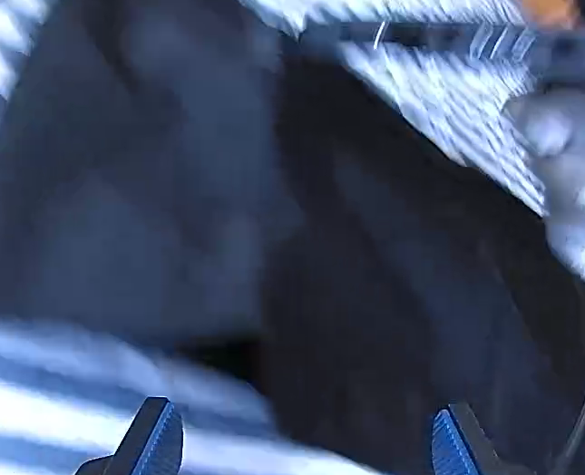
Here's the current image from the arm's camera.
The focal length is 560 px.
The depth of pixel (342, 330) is 0.243 meters.
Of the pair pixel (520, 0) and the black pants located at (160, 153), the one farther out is pixel (520, 0).
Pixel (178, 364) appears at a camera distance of 0.181 meters.
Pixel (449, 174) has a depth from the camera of 0.367 meters.
